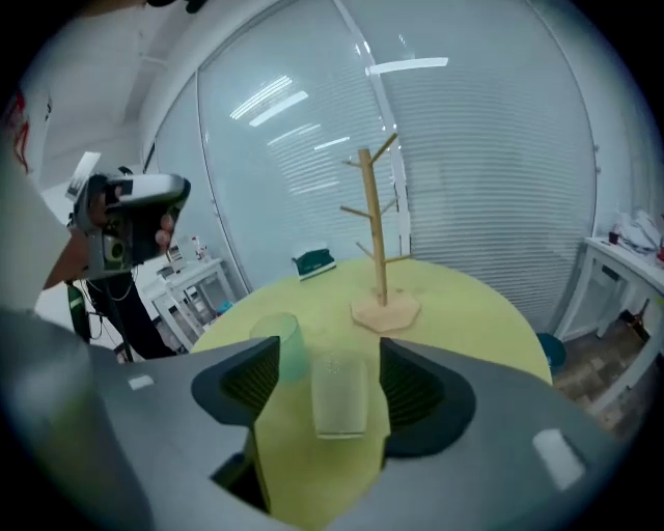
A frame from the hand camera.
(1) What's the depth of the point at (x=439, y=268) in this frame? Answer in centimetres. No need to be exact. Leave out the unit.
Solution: 46
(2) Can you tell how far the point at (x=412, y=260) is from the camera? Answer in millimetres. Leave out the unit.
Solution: 547
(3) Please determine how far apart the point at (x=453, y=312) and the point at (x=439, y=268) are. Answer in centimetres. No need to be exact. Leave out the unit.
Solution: 23
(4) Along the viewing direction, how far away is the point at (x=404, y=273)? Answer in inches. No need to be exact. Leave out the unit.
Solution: 19
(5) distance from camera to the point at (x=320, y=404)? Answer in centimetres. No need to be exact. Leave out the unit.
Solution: 17
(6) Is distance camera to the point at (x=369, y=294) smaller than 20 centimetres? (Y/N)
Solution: N
